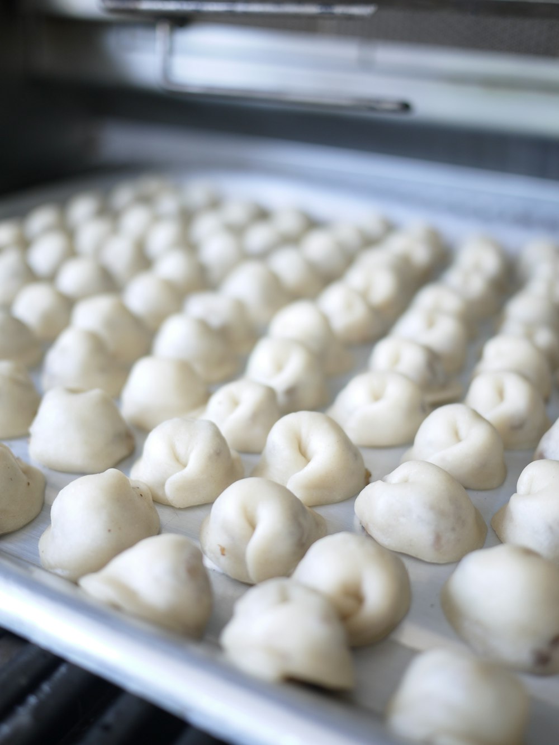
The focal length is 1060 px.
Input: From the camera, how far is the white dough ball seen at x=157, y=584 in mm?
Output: roughly 270mm
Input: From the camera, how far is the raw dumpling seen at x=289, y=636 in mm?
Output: roughly 253mm
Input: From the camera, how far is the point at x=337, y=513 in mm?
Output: roughly 334mm
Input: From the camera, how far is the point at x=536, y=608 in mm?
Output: roughly 270mm
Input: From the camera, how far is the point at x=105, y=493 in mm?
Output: roughly 301mm
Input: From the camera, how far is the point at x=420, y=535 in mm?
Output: roughly 307mm
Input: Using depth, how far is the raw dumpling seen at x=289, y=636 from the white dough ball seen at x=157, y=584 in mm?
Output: roughly 39mm
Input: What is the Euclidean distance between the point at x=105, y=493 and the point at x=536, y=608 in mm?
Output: roughly 122mm
